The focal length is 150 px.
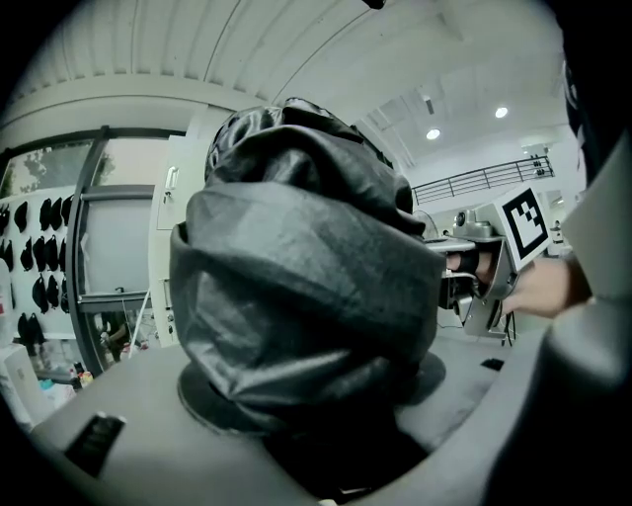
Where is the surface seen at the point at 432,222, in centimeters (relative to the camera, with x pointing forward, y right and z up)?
(154.0, 141.7, 37.1)

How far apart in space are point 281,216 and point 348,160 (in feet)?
0.128

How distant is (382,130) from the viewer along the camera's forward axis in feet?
12.188

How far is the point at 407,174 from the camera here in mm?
5165

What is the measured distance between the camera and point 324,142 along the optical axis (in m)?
0.059

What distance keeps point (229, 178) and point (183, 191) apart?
668 millimetres

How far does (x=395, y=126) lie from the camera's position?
3474 mm

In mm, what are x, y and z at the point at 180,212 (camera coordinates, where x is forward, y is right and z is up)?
(449, -526, 156)

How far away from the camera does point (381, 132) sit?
381.7cm

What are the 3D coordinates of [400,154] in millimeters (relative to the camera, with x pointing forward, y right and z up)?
(4715, 3263, 3823)

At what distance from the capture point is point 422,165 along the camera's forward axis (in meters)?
4.659

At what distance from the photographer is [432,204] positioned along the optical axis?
4.692 metres

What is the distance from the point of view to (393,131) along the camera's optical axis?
3685 millimetres

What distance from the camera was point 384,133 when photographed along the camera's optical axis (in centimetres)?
383.3
